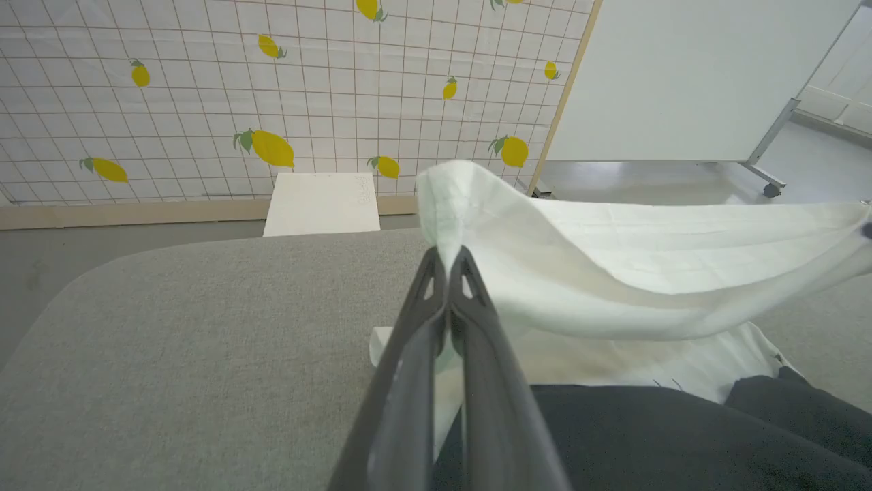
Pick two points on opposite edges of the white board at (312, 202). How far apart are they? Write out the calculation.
Actual size ≈ 21.9 cm
Edge pixels: (270, 204), (376, 199)
Size in the image = sqrt((376 - 270)^2 + (204 - 199)^2) = 106 px
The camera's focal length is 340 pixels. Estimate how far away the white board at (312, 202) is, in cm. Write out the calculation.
Depth = focal length * actual size / size in the image = 340 * 21.9 / 106 = 70.2 cm
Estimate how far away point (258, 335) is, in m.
0.251
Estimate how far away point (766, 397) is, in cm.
23.5
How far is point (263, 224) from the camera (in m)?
0.832
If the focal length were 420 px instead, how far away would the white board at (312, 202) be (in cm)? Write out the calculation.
Depth = focal length * actual size / size in the image = 420 * 21.9 / 106 = 86.8 cm
